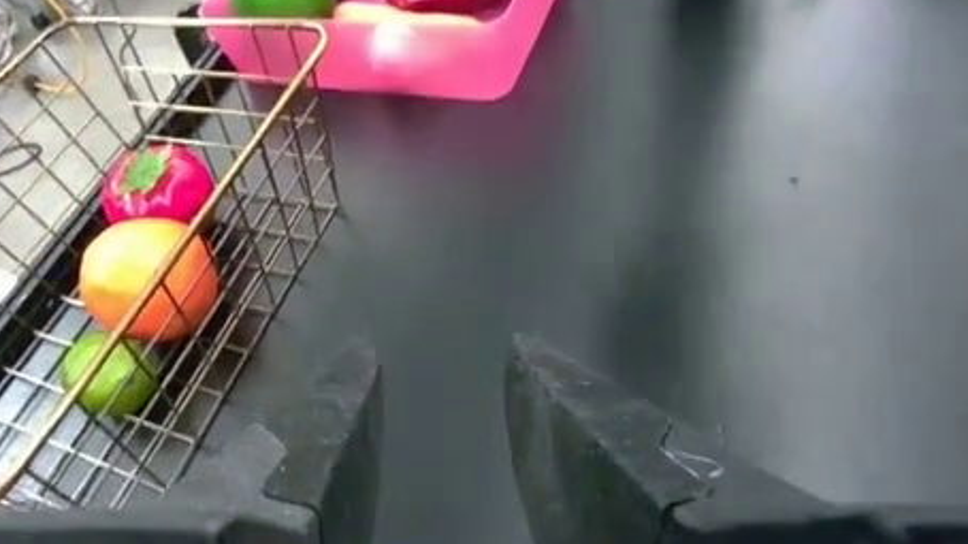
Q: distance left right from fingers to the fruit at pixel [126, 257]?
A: About 150 mm left.
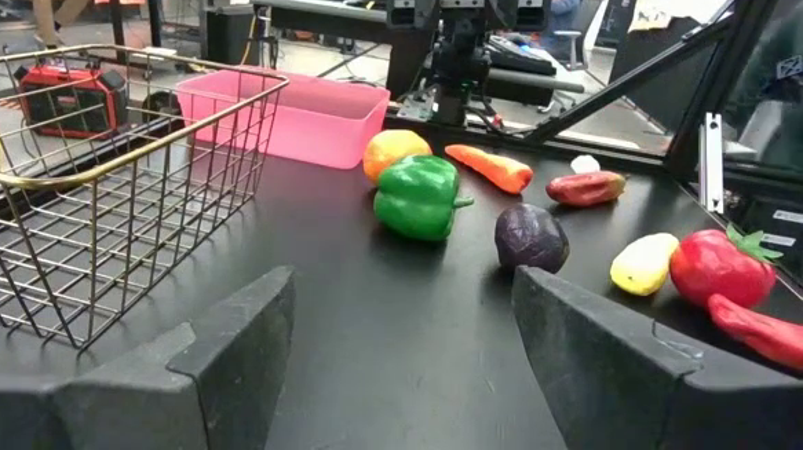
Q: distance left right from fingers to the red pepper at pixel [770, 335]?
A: About 284 mm right.
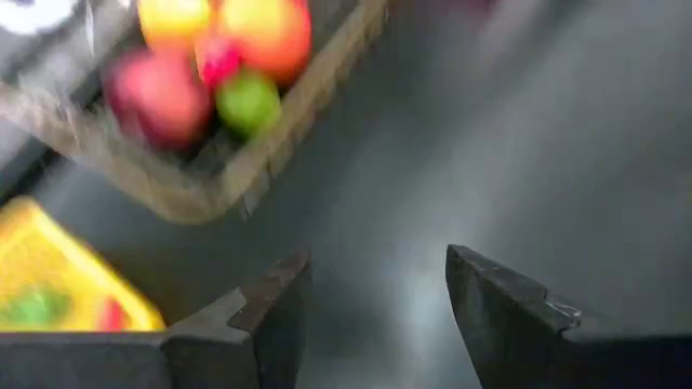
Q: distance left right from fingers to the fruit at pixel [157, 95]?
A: About 141 mm left.
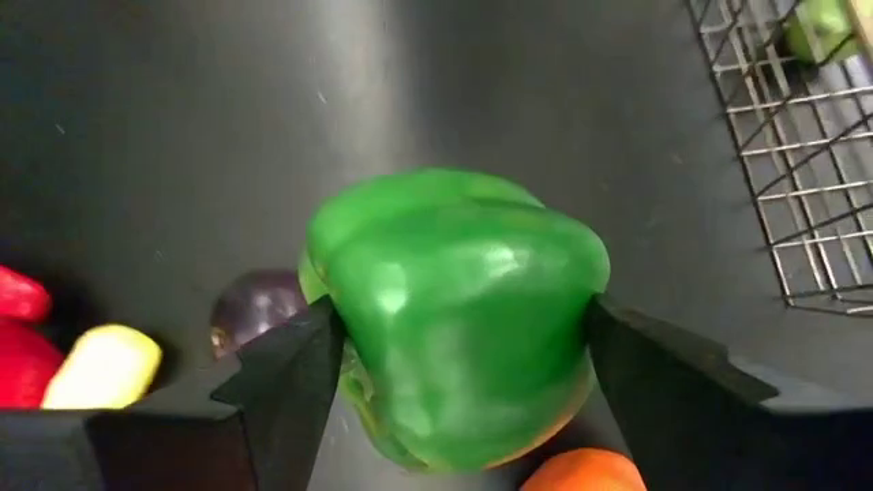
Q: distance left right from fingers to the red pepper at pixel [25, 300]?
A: About 243 mm left.
